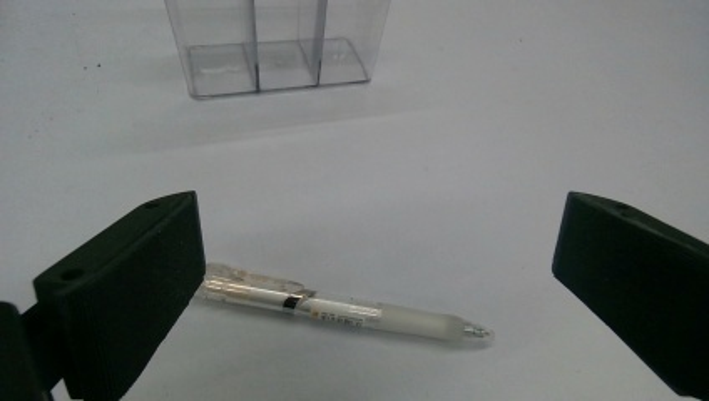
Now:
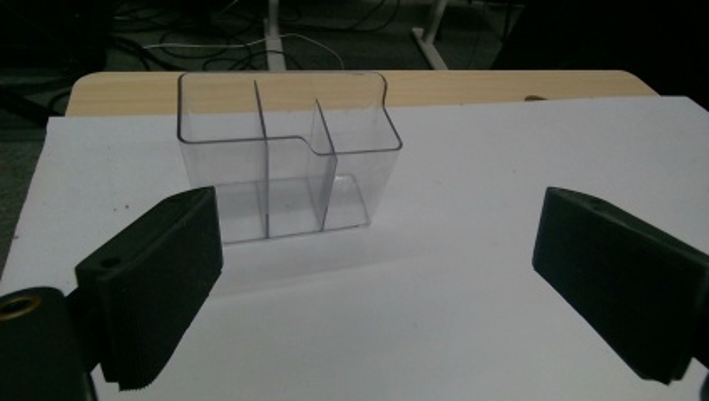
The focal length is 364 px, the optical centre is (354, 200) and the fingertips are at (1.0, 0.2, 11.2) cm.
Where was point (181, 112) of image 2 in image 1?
out of view
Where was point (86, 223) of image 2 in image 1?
[53, 79]
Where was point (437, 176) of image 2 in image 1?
[436, 43]
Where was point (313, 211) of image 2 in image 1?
[307, 70]
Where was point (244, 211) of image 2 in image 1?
[233, 68]
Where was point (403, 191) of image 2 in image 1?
[402, 58]
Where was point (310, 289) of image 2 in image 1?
[308, 139]
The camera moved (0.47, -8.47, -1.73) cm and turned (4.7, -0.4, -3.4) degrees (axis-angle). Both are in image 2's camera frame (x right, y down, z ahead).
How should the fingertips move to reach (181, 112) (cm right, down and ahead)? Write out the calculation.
In image 1: out of view, so can't triangulate
Estimated depth ≈ 19.3 cm
Right of the camera = (x − centre x) × depth ÷ focal length = (181 − 354) × 19.3 ÷ 364 = -9.2 cm
Down from the camera = (y − centre y) × depth ÷ focal length = (112 − 200) × 19.3 ÷ 364 = -4.7 cm
Offset = (right, down, depth) − fingertips = (-9.2, -4.7, 19.3) − (1.0, 0.2, 11.2) = (-10.2, -4.9, 8.1) cm
Would closing now pinch that exact spot? no
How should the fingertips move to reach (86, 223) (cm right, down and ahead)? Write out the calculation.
In image 1: (53, 79)
Lens distortion: small
Without the rotation = (53, 79) rotated by (-4.7, 0.4, 3.4) degrees = (71, 95)
Disparity in y = 95 − 223 = -128 px
Pixels from centre = 95 − 200 = -105 px
Depth = (focal length × move down − pixels from centre × move ahead) ÷ disparity = (364 × (-8.47) − (-105) × (-1.73)) ÷ (-128) = (-3083.08 − 181.65) ÷ (-128) = -3264.73 ÷ (-128) = 25.5 cm
Right of the camera ≈ -19.0 cm
Down from the camera ≈ 1.6 cm
Offset = (right, down, depth) − fingertips = (-19.0, 1.6, 25.5) − (1.0, 0.2, 11.2) = (-20.0, 1.4, 14.3) cm
Would closing now pinch that exact spot? no
